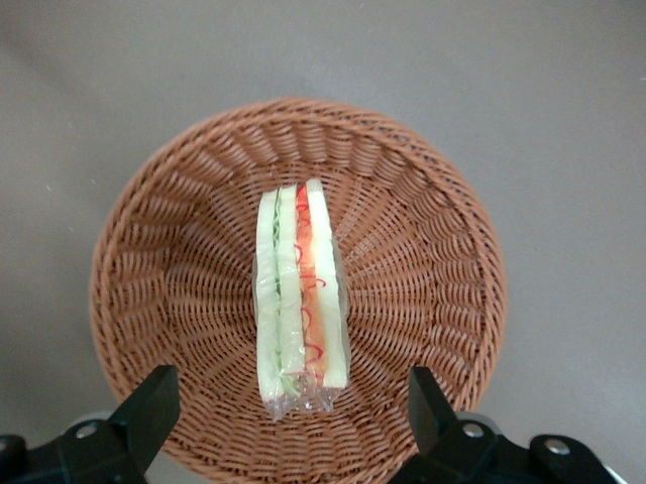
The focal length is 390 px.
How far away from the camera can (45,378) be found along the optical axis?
328 mm

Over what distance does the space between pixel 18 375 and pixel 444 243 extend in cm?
36.6

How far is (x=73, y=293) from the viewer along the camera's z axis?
1.050ft

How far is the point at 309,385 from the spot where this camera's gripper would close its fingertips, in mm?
45

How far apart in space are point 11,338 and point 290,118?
0.964 feet

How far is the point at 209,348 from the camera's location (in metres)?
0.318

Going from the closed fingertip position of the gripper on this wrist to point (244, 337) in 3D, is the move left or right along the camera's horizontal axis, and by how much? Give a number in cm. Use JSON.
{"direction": "left", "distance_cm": 5.3}

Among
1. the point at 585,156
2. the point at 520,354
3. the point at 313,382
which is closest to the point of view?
the point at 313,382

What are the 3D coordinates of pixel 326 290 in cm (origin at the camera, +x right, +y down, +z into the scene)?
(0.0, 2.5, 22.9)

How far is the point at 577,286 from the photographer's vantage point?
337 mm

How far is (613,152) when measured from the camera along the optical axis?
1.057 ft

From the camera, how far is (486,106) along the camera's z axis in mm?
313

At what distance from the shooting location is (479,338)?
0.283 metres

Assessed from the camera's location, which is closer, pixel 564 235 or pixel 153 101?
pixel 153 101

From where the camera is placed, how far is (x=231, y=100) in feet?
1.003

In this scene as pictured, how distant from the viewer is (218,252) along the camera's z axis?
30.9cm

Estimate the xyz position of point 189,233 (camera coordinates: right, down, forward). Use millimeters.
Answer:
(-108, -11, 309)

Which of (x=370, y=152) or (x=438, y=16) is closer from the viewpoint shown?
(x=370, y=152)

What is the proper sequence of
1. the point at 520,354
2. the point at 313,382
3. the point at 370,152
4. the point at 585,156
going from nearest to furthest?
the point at 313,382 → the point at 370,152 → the point at 585,156 → the point at 520,354

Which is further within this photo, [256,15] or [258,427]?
[258,427]

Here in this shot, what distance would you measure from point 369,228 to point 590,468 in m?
0.230

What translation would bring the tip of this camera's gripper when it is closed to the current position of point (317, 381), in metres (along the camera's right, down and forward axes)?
(0.008, 0.018, 0.041)

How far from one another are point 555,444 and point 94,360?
0.346 meters

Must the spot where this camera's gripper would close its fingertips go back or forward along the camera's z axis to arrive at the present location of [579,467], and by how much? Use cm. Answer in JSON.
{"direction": "back", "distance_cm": 7.5}

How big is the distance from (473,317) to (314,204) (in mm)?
143

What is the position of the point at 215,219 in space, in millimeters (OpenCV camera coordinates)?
(-87, -22, 308)

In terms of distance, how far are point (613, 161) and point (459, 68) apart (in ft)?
0.496
